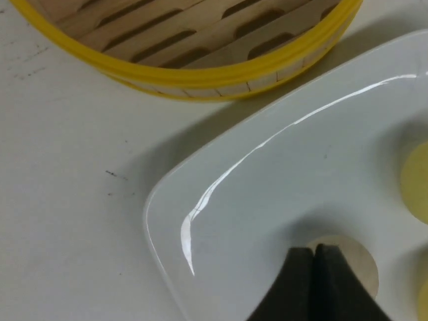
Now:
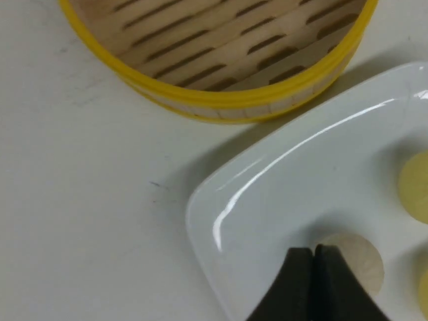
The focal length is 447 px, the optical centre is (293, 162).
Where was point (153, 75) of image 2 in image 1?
[105, 45]
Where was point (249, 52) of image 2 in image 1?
[224, 15]
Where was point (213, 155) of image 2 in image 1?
[182, 139]
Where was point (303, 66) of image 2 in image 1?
[291, 34]
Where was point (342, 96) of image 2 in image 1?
[338, 71]
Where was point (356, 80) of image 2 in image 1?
[355, 50]
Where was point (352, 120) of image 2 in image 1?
[349, 100]
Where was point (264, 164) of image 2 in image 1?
[242, 152]
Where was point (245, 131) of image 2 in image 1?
[219, 111]
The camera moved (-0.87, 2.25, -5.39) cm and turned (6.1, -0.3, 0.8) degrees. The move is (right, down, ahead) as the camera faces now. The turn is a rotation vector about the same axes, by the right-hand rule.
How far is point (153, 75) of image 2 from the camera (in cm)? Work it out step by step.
Same point in image 1: (105, 45)
Lens distortion: small
Without the rotation = (105, 45) rotated by (-6.1, 0.3, -0.8) degrees = (110, 97)
Disparity in x = 110 - 153 = -43 px
Pixels from centre = 110 - 293 = -183 px
Depth = (focal length · move right - pixels from centre · move ahead) / disparity = (447 · (-0.87) - (-183) · (-5.39)) / (-43) = (-388.89 - 986.37) / (-43) = -1375.26 / (-43) = 32.0 cm
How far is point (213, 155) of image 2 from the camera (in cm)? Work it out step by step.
Same point in image 1: (182, 139)
Lens distortion: small
Without the rotation = (182, 139) rotated by (-6.1, 0.3, -0.8) degrees = (184, 188)
Disparity in y = 188 - 155 = 33 px
Pixels from centre = 188 - 162 = 26 px
Depth = (focal length · move down - pixels from centre · move ahead) / disparity = (447 · 2.25 - 26 · (-5.39)) / 33 = (1005.75 - (-140.14)) / 33 = 1145.89 / 33 = 34.7 cm
